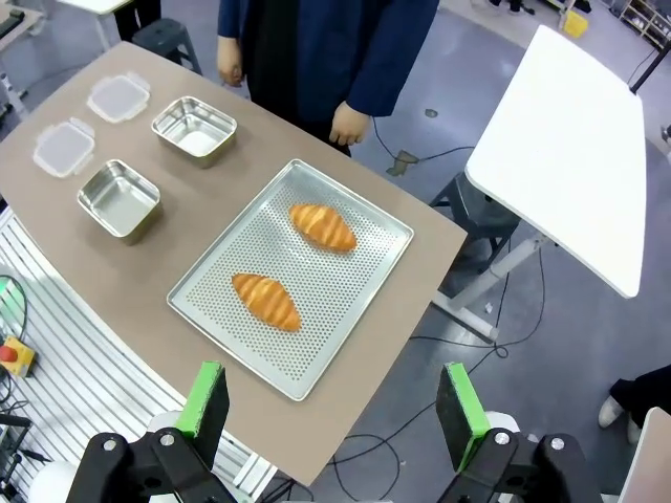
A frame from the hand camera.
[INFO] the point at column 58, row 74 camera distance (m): 2.041
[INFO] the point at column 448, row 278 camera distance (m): 1.703
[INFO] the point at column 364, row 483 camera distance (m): 1.329
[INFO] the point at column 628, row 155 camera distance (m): 1.020
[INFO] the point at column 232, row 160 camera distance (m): 0.795
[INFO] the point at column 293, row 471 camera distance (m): 0.566
